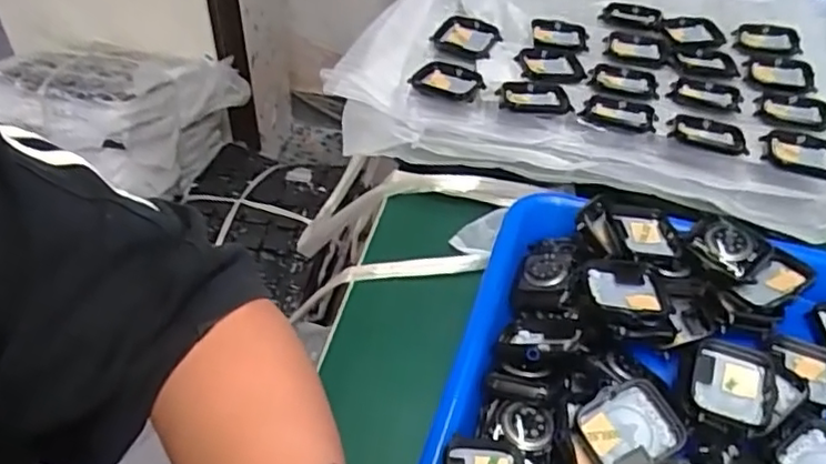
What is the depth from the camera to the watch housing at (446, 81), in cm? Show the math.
Opposite edges: (416, 72), (483, 88)
Physical size across the line of sight ≈ 4.8 cm
Apparent size = √((483 - 416)² + (88 - 72)²) = 69 px
Focal length ≈ 690 px
Depth = focal length × physical size / apparent size = 690 × 4.8 / 69 = 48.0 cm
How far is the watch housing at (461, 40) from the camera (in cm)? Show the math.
Opposite edges: (438, 28), (492, 46)
Physical size across the line of sight ≈ 4.4 cm
Apparent size = √((492 - 438)² + (46 - 28)²) = 57 px
Depth = focal length × physical size / apparent size = 690 × 4.4 / 57 = 53.3 cm
